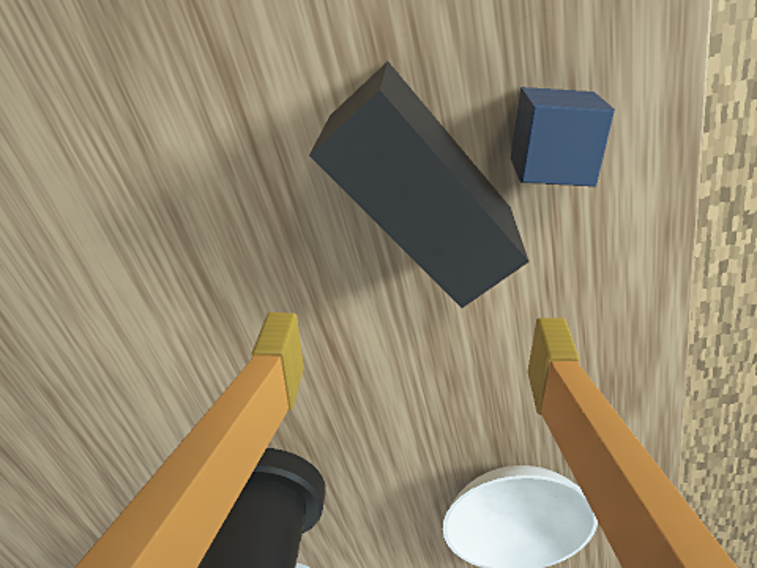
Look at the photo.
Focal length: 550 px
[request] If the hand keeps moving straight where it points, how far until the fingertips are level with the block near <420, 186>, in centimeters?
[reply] 10.0 cm.
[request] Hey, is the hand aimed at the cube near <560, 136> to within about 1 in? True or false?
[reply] False.
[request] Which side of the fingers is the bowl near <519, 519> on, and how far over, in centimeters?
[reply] Right 8.2 cm.
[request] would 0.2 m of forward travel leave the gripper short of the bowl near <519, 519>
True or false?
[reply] False.
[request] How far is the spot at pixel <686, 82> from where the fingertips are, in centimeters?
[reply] 21.8 cm.
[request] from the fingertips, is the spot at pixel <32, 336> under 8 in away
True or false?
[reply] False.
